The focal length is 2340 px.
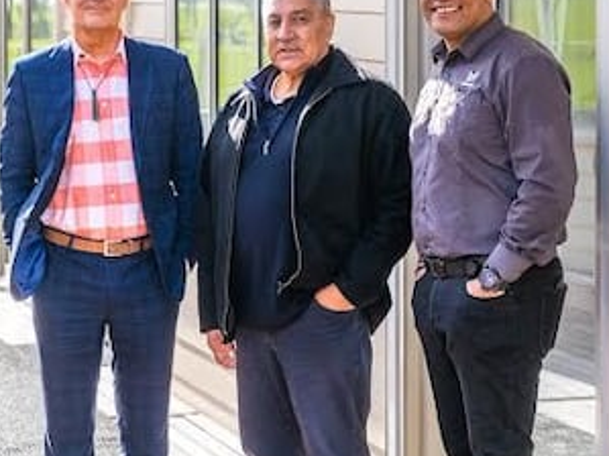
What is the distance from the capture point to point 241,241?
5.38 metres

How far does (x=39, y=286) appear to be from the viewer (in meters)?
5.56

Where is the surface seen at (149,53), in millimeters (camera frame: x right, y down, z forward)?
(-370, -416, 5597)

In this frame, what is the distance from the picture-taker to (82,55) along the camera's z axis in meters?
5.56

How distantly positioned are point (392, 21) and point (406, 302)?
0.78 metres

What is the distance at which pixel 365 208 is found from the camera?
528 centimetres

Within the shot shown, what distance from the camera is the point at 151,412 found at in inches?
225

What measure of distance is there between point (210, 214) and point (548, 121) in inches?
43.7

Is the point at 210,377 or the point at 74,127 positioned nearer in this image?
the point at 74,127

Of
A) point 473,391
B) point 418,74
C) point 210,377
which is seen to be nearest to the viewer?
point 473,391

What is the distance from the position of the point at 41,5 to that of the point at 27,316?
1.65 m

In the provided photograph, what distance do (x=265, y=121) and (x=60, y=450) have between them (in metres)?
1.02

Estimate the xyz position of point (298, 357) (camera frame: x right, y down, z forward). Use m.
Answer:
(-0.01, 0.30, 5.38)

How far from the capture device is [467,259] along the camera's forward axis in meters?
4.88

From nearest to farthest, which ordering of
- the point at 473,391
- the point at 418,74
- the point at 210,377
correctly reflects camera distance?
the point at 473,391
the point at 418,74
the point at 210,377

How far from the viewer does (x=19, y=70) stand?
18.3ft

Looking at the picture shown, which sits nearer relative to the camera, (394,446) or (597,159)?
(597,159)

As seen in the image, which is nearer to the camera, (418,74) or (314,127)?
(314,127)

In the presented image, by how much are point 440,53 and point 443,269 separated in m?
0.48

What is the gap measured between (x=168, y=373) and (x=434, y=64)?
44.4 inches

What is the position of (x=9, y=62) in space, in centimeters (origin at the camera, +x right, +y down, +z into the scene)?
(-152, -85, 1206)

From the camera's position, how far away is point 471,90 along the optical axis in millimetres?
4848

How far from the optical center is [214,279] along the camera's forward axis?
5.46 m
